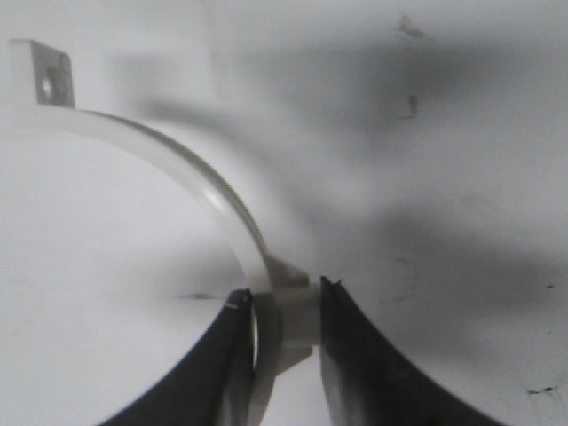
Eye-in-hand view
Tell me how far into the scene the surface at (x=411, y=122) sits, measured from the camera.
[A] 220 mm
[B] 157 mm
=> B
How far is the surface at (x=492, y=335) from where the picture was taken?
[A] 175 mm
[B] 549 mm
[C] 310 mm
[D] 99 mm
=> A
How much larger is the depth of the surface at (x=160, y=66) than that of the surface at (x=175, y=155)?
[A] 24 mm
[B] 97 mm
[C] 48 mm
[D] 12 mm
=> C
The surface at (x=172, y=198) is less than 100 mm from camera, true?
[A] No
[B] Yes
=> A
For this image, determine the depth of the surface at (x=136, y=216).
[A] 778 mm
[B] 360 mm
[C] 167 mm
=> C
Compute the depth of the surface at (x=453, y=264) in camera coordinates.
[A] 168 mm
[B] 77 mm
=> A
Estimate the distance that separates the surface at (x=175, y=155) and the surface at (x=453, y=264).
[A] 254 mm
[B] 24 mm
[C] 116 mm
[D] 53 mm
=> C
Not the pixel distance, the real one: how far is the surface at (x=136, y=216) from the surface at (x=411, y=122)?
[A] 41 mm
[B] 108 mm
[C] 26 mm
[D] 67 mm
=> B
